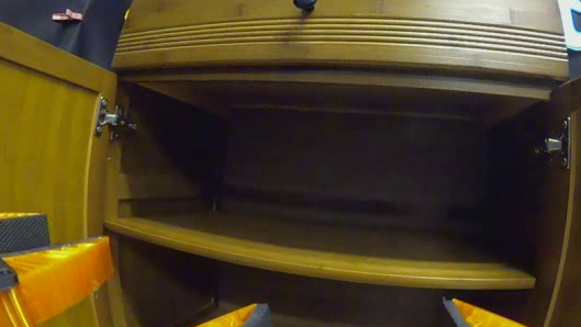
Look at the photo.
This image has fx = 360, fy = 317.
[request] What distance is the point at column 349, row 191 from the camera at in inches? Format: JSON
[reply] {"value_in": 28.3}
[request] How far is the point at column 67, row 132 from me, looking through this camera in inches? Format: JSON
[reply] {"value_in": 14.2}
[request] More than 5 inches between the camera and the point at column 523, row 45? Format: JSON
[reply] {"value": true}
